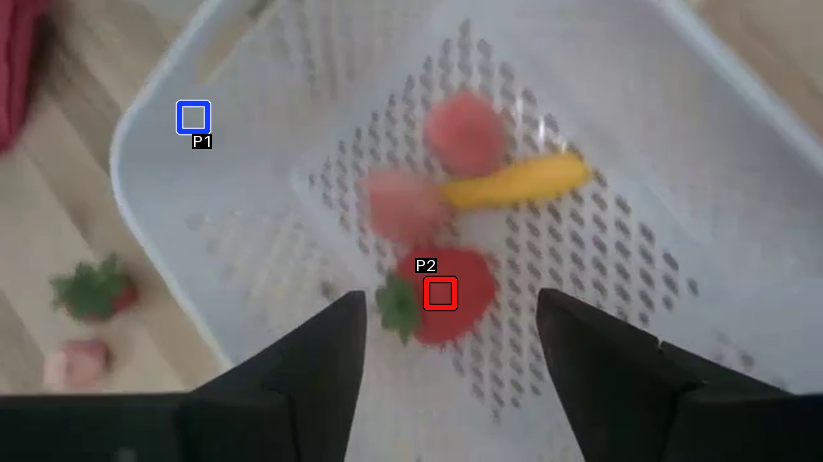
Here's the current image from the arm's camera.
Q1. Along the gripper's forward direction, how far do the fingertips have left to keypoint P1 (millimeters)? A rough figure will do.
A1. Approximately 53 millimetres.

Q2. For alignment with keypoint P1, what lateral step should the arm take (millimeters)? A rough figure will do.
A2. Left by 87 millimetres.

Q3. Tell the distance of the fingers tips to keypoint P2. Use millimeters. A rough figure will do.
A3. Approximately 50 millimetres.

